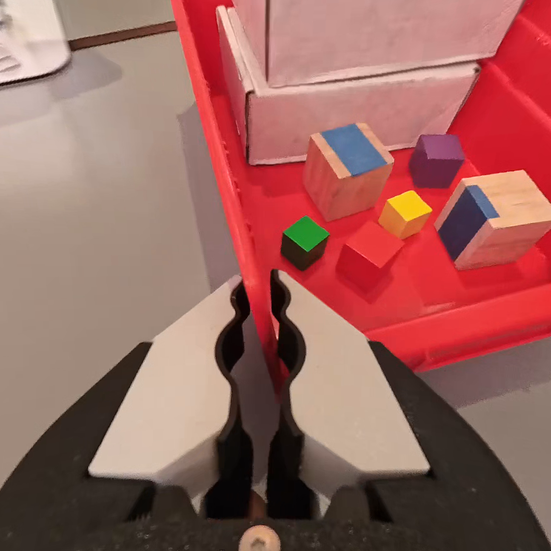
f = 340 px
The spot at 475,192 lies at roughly 20 cm from the camera.
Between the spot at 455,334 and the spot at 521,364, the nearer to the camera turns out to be the spot at 455,334.
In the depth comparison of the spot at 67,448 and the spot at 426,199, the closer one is the spot at 67,448.
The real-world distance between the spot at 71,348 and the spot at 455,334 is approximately 19 cm.
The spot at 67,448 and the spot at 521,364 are 22 cm apart.
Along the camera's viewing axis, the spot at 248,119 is 23 cm out.
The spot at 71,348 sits 18 cm from the camera.
